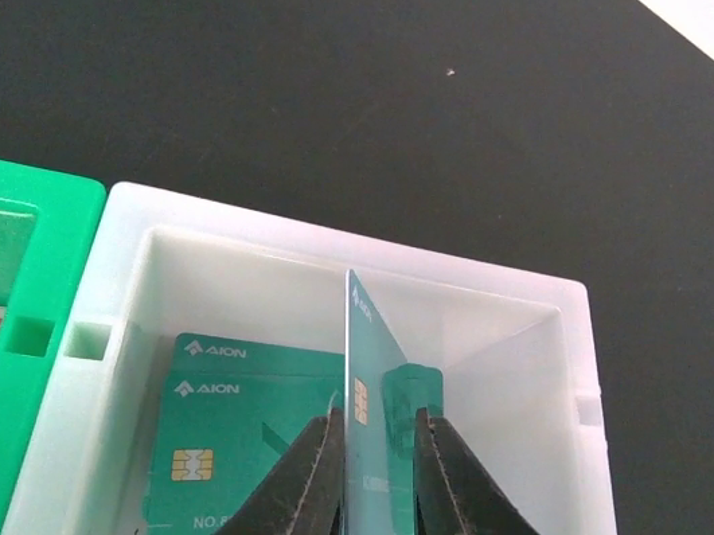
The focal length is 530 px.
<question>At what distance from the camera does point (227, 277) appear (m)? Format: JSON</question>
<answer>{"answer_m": 0.132}</answer>
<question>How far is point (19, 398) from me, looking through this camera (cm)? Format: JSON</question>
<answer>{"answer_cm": 9.3}</answer>
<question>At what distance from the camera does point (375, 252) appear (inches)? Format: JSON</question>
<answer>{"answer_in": 5.0}</answer>
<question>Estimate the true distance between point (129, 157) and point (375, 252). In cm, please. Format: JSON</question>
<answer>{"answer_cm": 12.7}</answer>
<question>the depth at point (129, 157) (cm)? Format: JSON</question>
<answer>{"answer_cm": 20.6}</answer>
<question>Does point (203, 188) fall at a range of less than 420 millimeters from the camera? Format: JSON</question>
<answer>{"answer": true}</answer>
